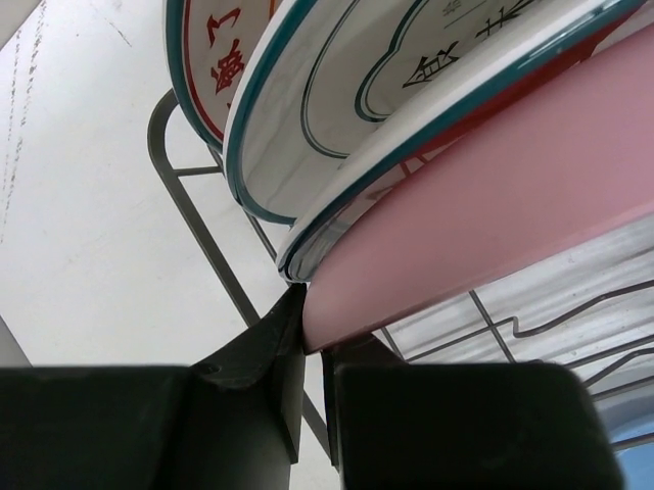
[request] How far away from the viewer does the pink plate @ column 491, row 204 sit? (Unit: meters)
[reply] Relative to the camera, the pink plate @ column 491, row 204 sits at a depth of 0.065 meters.
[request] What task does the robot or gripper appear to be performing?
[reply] Handling dishes in a dish rack
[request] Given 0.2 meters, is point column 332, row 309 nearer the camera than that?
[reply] Yes
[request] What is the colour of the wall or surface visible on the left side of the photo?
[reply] White or off-white
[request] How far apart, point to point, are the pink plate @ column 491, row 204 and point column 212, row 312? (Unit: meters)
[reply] The segment joining the pink plate @ column 491, row 204 and point column 212, row 312 has a length of 0.294 meters.
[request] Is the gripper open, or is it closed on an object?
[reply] The gripper appears to be closed on the edge of a pink dish.
